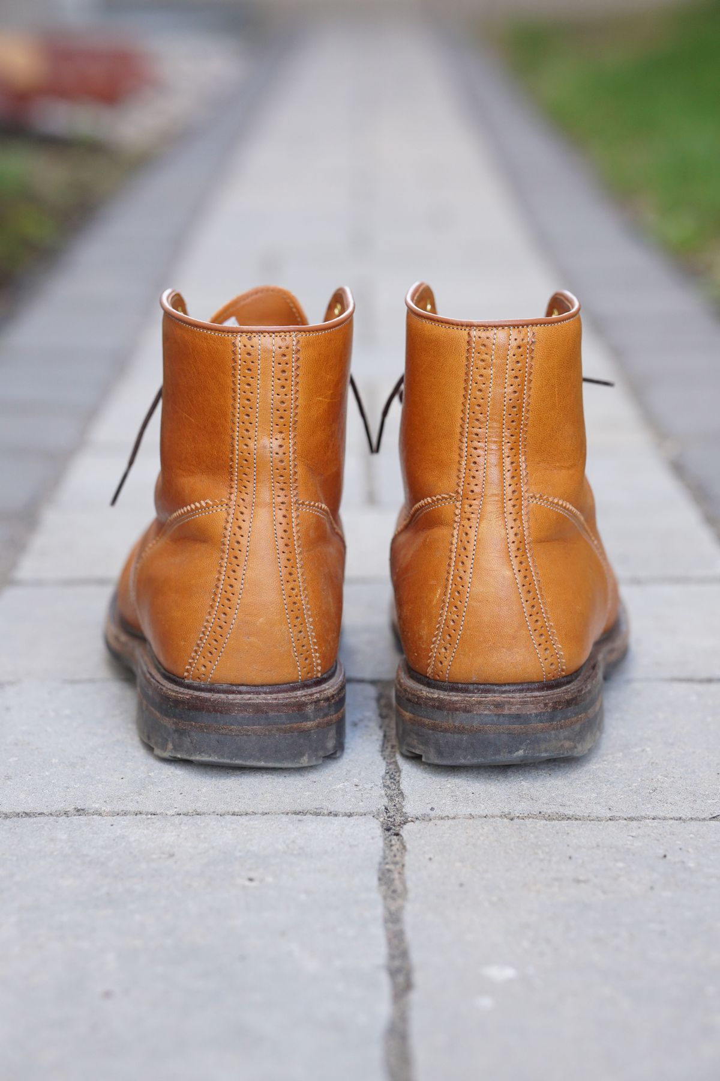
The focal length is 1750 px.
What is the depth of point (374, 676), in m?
0.96
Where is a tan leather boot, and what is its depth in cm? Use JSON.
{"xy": [242, 540], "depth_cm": 84.4}
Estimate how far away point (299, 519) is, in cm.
85.3
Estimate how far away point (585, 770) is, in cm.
87.2
